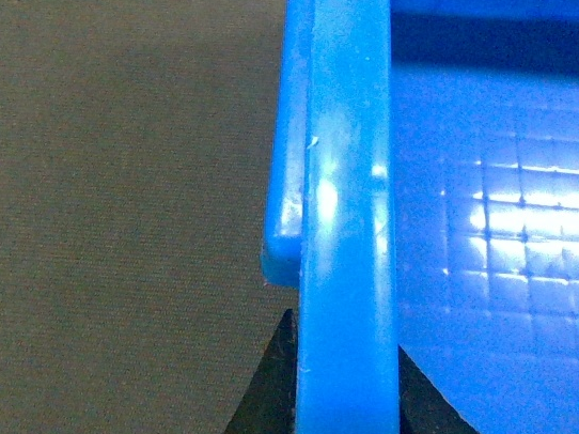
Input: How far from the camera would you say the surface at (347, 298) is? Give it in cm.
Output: 6.7
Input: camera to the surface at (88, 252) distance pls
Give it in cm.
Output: 24.2
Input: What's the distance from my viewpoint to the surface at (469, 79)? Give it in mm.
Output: 272
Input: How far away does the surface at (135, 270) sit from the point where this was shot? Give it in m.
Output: 0.238
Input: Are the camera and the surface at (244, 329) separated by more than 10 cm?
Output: Yes
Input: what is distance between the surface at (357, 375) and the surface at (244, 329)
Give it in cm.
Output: 17.2
